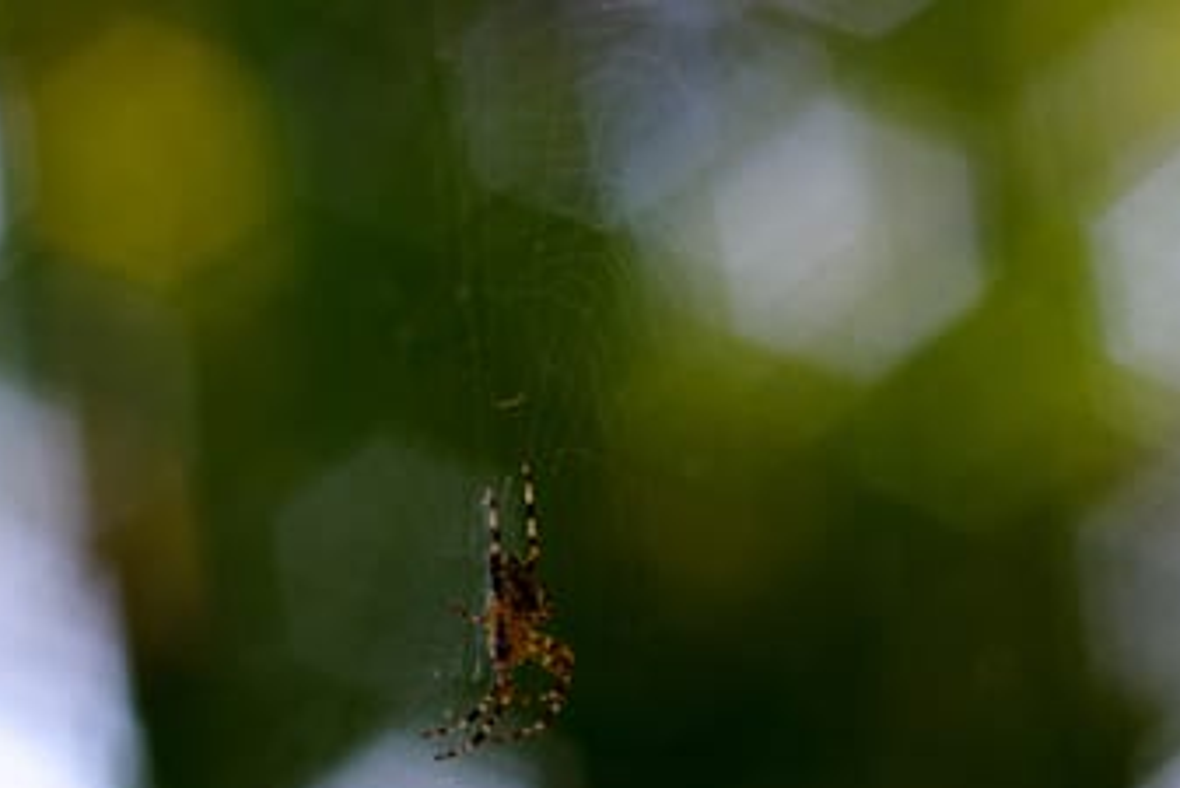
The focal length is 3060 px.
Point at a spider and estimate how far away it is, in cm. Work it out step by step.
Pixel: (512, 646)
Edge pixels: (502, 740), (526, 464)
Apparent size = sqrt((526 - 502)^2 + (740 - 464)^2) = 277 px
Actual size: about 3.2 cm
Depth = focal length * actual size / apparent size = 3060 * 3.2 / 277 = 35.4 cm
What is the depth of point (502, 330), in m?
0.33
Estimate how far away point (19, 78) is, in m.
0.36
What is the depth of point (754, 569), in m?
0.32
